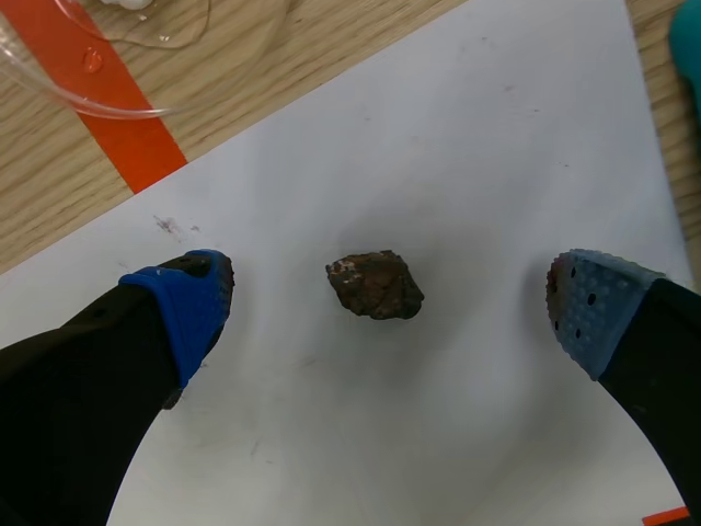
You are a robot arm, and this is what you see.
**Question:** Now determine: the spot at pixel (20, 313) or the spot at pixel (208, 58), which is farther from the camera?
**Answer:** spot at pixel (20, 313)

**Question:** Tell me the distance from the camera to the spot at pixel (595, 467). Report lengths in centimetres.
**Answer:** 16.1

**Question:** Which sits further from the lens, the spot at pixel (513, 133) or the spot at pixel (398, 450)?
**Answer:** spot at pixel (398, 450)

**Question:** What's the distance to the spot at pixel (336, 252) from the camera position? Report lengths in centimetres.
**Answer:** 13.0

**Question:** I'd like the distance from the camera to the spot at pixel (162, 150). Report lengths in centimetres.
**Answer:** 12.0

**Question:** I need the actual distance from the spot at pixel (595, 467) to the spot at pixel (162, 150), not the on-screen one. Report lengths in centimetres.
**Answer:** 18.5

